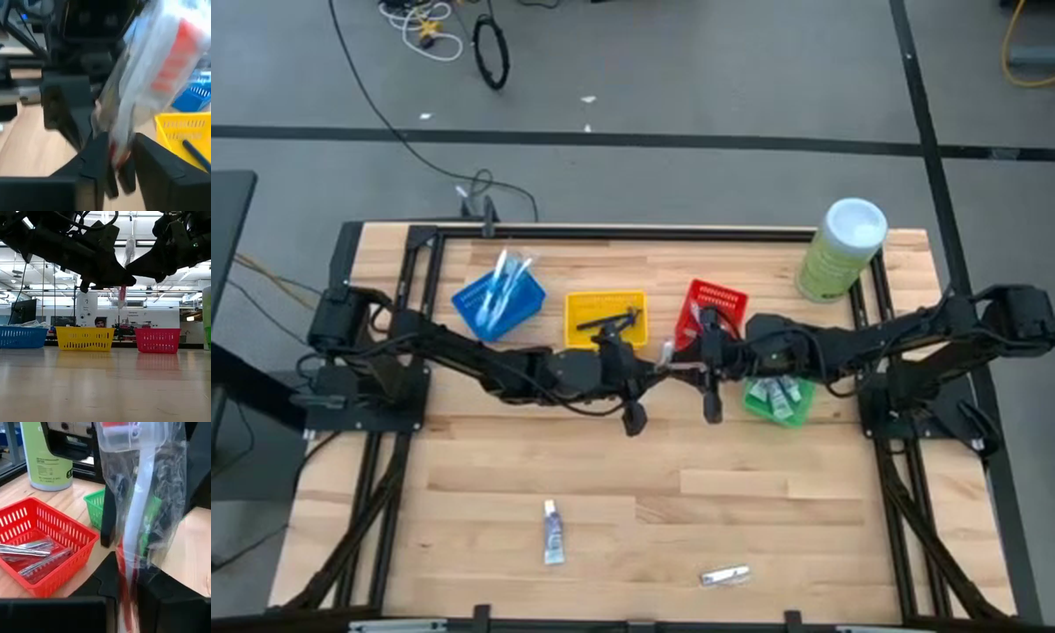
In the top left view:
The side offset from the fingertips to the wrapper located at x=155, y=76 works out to 11 millimetres right.
